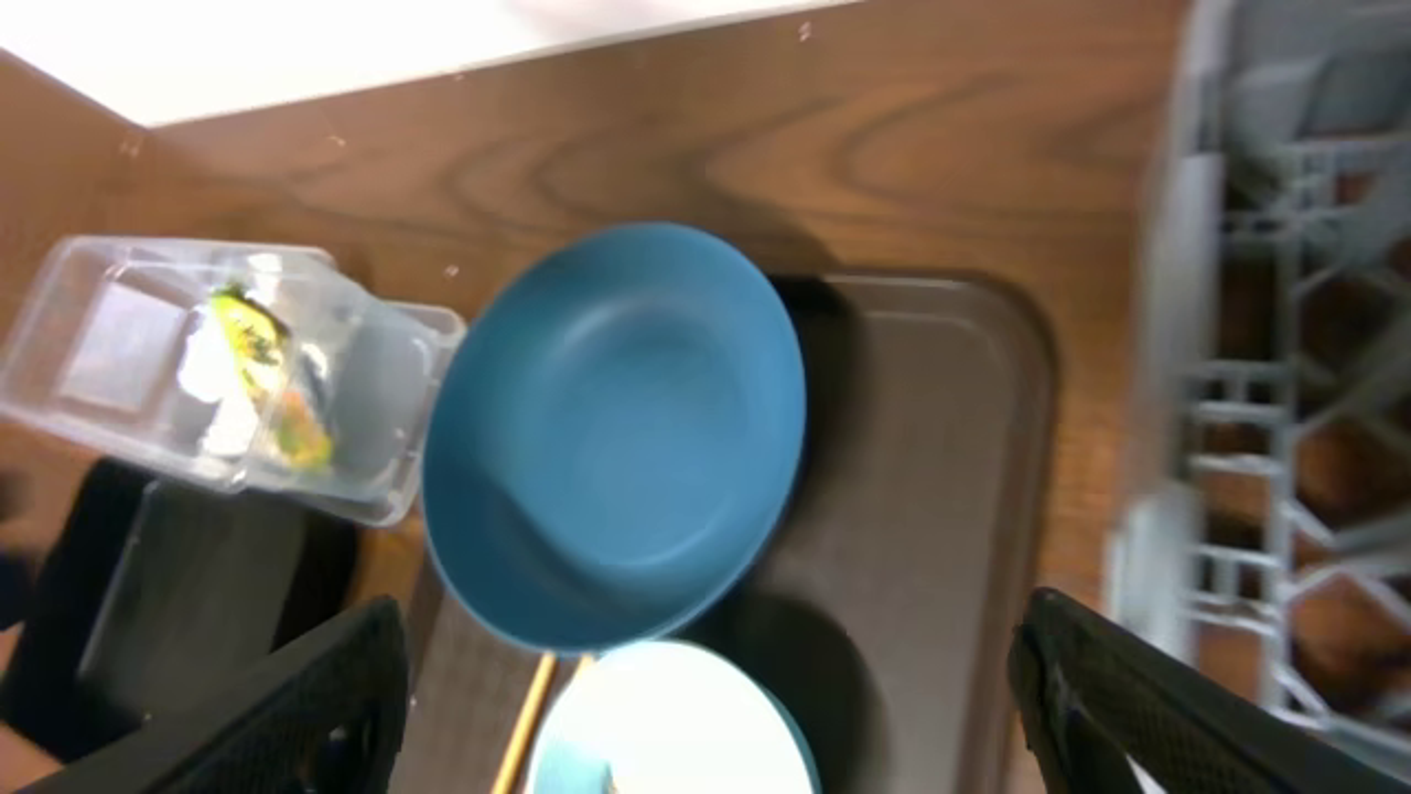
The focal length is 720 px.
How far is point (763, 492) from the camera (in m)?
0.311
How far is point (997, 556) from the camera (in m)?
0.279
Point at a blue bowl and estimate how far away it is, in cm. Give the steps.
Location: (614, 440)
Edges: (614, 228), (614, 645)
Span in the image = 645 - 228 = 417 px
Physical span ≈ 19.5 cm
Distance from the camera = focal length · physical span / span in the image = 720 · 19.5 / 417 = 33.7 cm
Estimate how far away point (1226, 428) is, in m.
0.250
